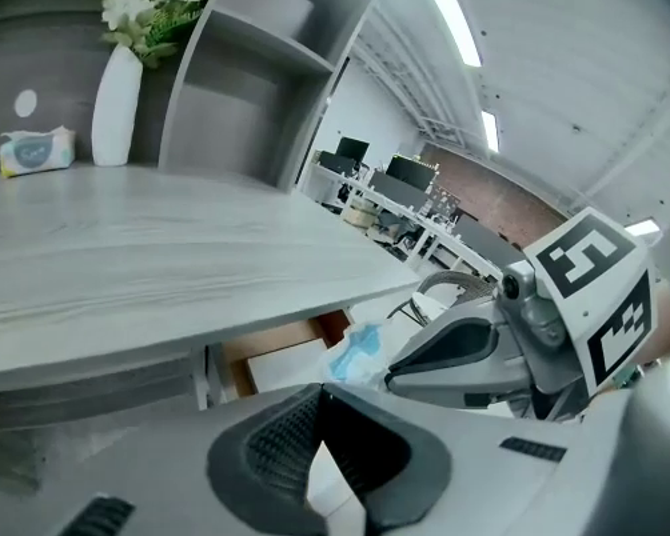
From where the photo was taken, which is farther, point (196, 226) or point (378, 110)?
point (378, 110)

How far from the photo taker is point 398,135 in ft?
13.600

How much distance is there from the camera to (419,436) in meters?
0.047

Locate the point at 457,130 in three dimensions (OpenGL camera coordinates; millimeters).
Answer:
(2628, 3008, -3639)

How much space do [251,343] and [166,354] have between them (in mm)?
165

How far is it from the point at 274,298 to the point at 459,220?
2.228 meters

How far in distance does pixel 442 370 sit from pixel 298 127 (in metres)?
0.487

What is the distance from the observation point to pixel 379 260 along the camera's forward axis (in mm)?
289

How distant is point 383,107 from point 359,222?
2664mm

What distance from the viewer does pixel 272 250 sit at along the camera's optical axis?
18.2 cm

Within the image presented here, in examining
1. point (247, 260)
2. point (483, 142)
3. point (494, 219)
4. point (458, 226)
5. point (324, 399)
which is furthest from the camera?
point (494, 219)

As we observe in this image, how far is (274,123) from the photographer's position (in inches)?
16.55

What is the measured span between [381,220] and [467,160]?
3488 millimetres

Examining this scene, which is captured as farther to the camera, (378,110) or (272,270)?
(378,110)

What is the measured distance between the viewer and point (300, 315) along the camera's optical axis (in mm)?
131

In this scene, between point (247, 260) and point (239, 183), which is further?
point (239, 183)

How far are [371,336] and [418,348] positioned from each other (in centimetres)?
4.0

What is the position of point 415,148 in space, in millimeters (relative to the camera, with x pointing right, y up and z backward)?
(2081, 3092, -4737)

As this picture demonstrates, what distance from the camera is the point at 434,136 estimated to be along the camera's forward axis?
4410mm

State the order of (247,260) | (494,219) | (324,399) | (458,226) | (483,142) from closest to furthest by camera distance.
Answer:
(324,399) → (247,260) → (458,226) → (483,142) → (494,219)

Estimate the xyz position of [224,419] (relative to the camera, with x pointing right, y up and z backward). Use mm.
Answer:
(-38, -53, -53)

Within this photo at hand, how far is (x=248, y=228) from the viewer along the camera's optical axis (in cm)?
20.0

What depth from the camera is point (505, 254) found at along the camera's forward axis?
1.615 m
